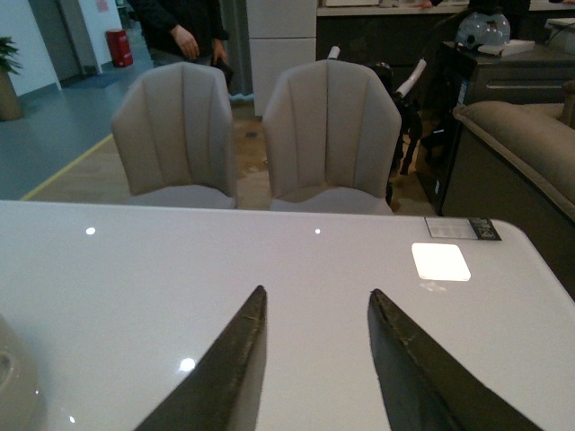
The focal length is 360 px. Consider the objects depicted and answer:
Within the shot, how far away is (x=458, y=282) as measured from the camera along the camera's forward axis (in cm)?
60.6

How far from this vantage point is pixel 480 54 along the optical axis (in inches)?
66.84

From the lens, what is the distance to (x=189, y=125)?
1171 mm

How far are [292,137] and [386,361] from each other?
111.9cm

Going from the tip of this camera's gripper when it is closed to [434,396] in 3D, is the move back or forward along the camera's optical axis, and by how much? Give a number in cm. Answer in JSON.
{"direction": "back", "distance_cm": 3.6}

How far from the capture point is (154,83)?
1118 mm

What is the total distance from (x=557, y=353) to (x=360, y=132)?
822mm

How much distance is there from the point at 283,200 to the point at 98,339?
0.86 meters

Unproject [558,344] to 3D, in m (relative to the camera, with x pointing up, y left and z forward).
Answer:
(-0.177, -0.384, 0.503)

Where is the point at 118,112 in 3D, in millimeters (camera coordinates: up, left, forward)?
(336, 532, 1115)

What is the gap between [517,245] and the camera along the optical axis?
0.69m

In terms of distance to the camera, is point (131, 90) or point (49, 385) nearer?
point (49, 385)

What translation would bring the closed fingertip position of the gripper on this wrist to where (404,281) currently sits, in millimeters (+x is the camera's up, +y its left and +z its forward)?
(-83, -192, 509)

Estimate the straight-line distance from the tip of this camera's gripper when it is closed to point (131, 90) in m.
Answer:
1.21

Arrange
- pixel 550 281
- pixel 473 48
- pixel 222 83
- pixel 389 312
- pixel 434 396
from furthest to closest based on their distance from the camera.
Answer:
pixel 473 48
pixel 222 83
pixel 550 281
pixel 389 312
pixel 434 396

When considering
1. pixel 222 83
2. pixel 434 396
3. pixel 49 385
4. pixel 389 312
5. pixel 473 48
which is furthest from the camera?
pixel 473 48

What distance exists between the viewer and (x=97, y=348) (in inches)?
19.68

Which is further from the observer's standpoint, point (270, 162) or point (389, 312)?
point (270, 162)

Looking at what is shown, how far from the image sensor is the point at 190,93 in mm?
1129

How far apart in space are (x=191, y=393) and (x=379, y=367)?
5.0cm

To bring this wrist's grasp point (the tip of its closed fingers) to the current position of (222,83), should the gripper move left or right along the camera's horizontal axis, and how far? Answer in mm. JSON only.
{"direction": "left", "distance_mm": 212}

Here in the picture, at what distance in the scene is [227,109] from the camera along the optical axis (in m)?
1.11

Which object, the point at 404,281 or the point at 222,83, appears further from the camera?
the point at 222,83

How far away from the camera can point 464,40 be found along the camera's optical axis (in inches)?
71.15

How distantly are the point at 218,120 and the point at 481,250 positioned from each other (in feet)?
2.70

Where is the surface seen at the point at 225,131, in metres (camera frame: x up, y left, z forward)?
(0.278, 0.197, 1.127)

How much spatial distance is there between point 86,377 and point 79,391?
0.02 metres
